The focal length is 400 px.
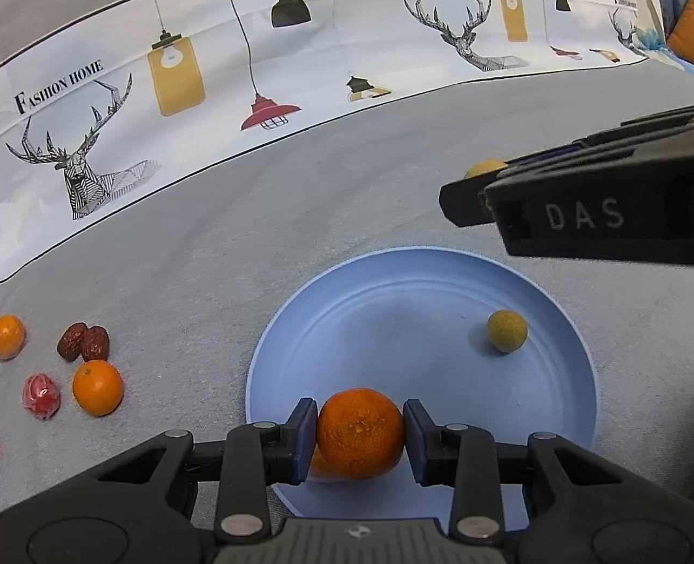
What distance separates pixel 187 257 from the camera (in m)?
0.329

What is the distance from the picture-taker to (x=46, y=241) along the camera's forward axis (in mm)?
379

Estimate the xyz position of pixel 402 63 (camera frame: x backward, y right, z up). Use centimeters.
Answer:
(-55.9, 8.3, 34.5)

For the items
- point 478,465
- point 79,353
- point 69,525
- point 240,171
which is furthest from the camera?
point 240,171

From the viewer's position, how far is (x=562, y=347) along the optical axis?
222 mm

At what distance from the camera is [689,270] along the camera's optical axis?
26.5 cm

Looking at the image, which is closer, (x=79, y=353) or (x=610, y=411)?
(x=610, y=411)

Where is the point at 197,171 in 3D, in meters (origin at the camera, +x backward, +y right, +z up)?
(-0.427, -0.172, 0.129)

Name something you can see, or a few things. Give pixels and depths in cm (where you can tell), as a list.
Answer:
- wrapped red fruit (41, 395): 22.3 cm
- orange mandarin (359, 431): 13.7 cm
- light blue plate (428, 338): 25.0 cm
- printed cloth band (267, 58)

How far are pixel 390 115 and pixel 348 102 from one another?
71 millimetres

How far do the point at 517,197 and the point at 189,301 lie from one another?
0.876 feet

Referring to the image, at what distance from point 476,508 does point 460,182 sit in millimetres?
123

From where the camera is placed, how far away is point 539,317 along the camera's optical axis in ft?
0.785

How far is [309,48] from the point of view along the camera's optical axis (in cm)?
49.8

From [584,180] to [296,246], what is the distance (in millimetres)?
273

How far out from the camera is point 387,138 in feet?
1.401

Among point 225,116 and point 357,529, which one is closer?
point 357,529

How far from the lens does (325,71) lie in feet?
1.705
